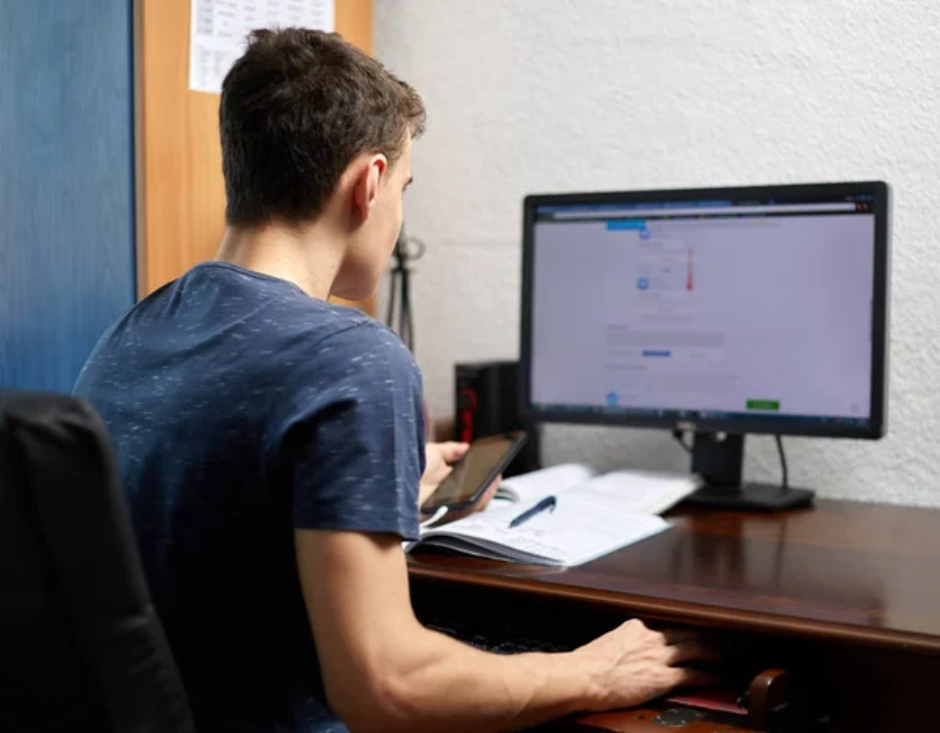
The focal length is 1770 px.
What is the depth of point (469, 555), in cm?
207.1
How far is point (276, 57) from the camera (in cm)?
180.7
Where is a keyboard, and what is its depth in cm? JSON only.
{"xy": [497, 638], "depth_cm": 197.6}
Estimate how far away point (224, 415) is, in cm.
166.2
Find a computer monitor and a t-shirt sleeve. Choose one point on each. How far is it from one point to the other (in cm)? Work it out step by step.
Computer monitor: pixel (712, 317), depth: about 236.7 cm
T-shirt sleeve: pixel (356, 436), depth: about 163.2 cm
Offset across the image: about 44.7 cm
Depth offset = 236.7 - 163.2 = 73.5 cm
Distance = sqrt(offset across the image^2 + depth offset^2) = sqrt(44.7^2 + 73.5^2) = 86.0 cm
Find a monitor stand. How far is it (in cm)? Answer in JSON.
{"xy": [729, 480], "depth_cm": 243.2}
